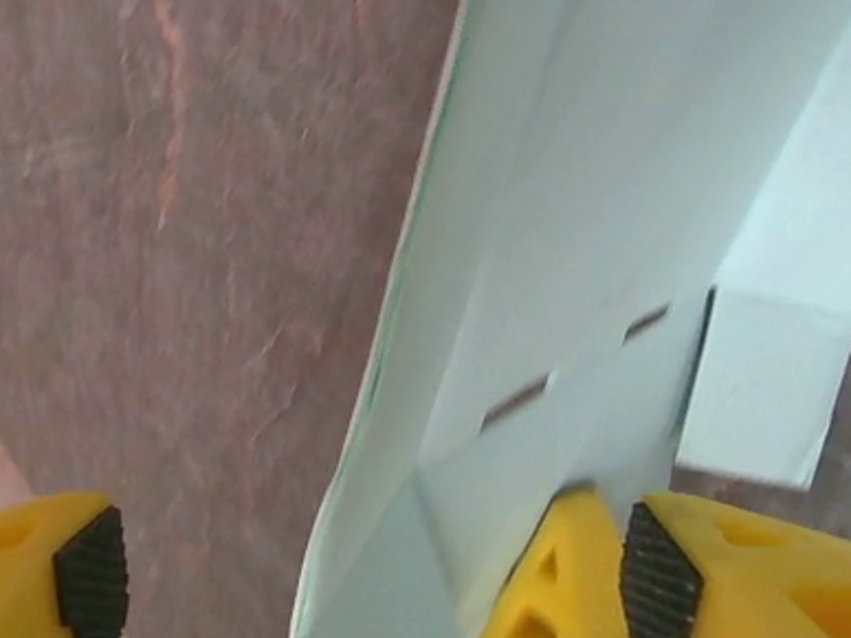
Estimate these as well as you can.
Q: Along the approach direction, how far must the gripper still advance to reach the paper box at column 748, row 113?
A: About 9.7 cm.
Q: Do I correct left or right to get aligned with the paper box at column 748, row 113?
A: Right.
